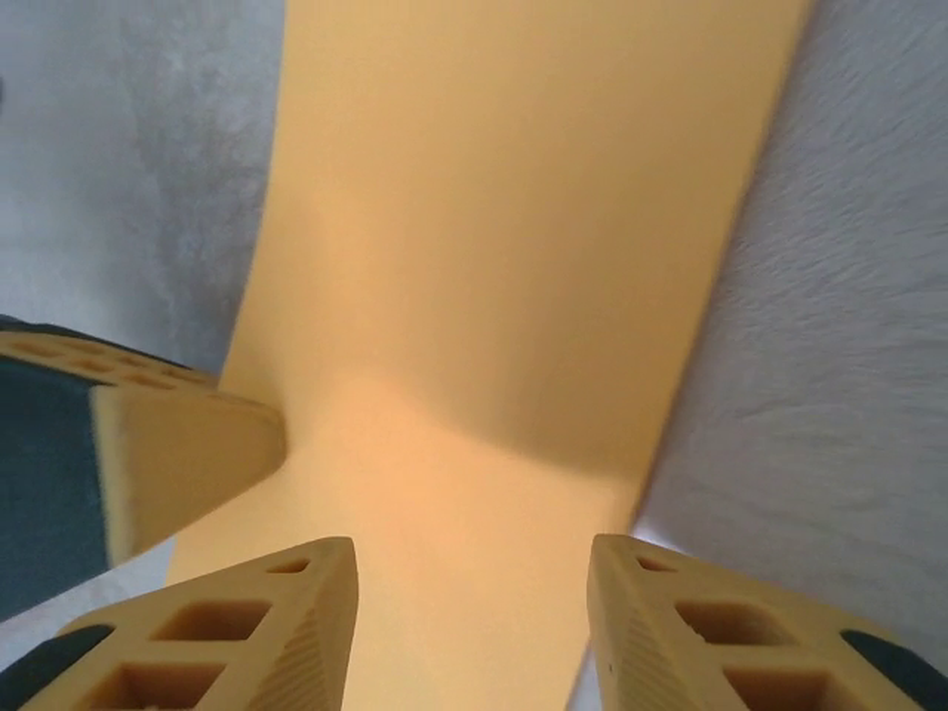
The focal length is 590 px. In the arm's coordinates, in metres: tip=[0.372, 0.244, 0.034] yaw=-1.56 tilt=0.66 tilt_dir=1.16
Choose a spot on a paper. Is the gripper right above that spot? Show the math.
Paper: at (519, 267)
Spot straight below the gripper: (543, 508)
Error right in the picture ≈ -0.005 m
Error up in the picture ≈ 0.046 m
Picture right, in the arm's axes = (cos(yaw), sin(yaw)) = (cos(-1.56), sin(-1.56)) = (0.011, -1.000)
Picture up, in the arm's axes = (-sin(yaw), cos(yaw)) = (1.000, 0.011)
Move = error right * picture right + error up * picture up = -0.005 * (0.011, -1.000) + 0.046 * (1.000, 0.011) = (0.046, 0.006) m
Target = tip + move = (0.372, 0.244) + (0.046, 0.006) = (0.418, 0.250) m
Length of the move = sqrt(0.046^2 + 0.006^2) = 0.046 m
Lined up (within 0.02 m)? 0.046 >= 0.02, so no
